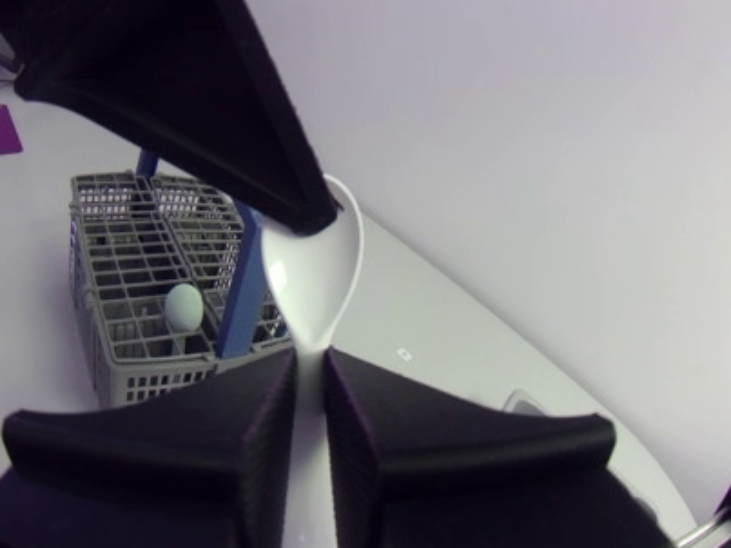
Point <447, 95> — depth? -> The camera is 67.6 cm from point <447, 95>.
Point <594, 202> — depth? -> The camera is 58.6 cm from point <594, 202>.
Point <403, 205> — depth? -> The camera is 77.9 cm from point <403, 205>.
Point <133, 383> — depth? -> The camera is 20.5 cm from point <133, 383>.
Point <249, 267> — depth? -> The camera is 20.6 cm from point <249, 267>.
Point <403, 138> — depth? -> The camera is 74.4 cm from point <403, 138>.
